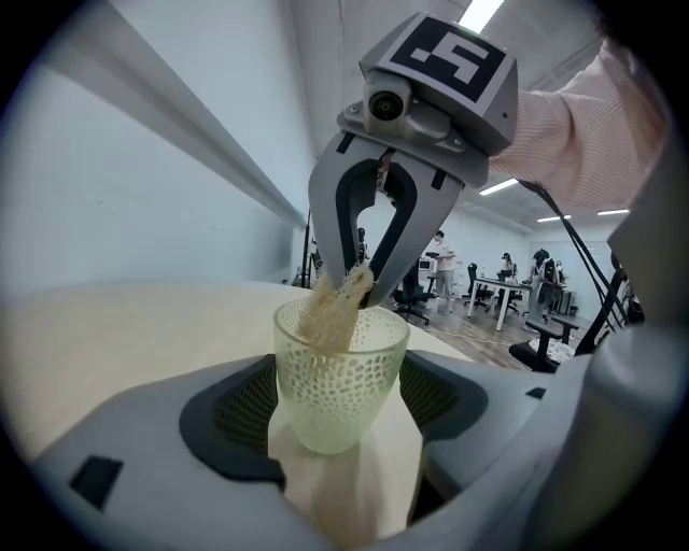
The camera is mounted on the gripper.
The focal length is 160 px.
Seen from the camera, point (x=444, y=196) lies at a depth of 10.2 centimeters.
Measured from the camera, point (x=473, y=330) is 206.1 centimeters away.
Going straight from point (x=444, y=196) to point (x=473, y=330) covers 294.9 centimeters.
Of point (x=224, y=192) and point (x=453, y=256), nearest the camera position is point (x=224, y=192).
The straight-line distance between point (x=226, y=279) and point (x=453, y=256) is 385.0 centimeters.
